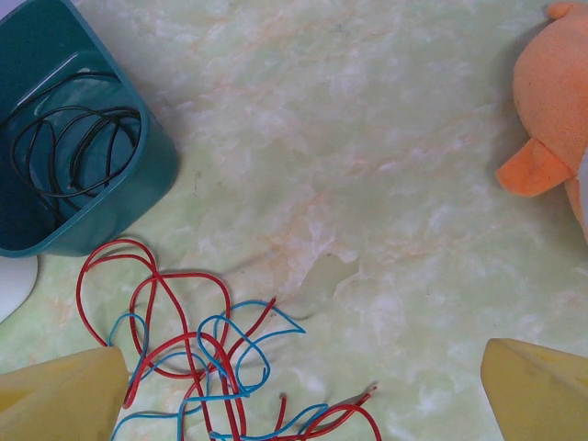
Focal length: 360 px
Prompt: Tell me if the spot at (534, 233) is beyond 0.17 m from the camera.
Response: yes

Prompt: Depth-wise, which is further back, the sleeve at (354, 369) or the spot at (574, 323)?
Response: No sleeve in view, so I can't say.

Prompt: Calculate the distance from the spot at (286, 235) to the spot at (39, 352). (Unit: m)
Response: 0.244 m

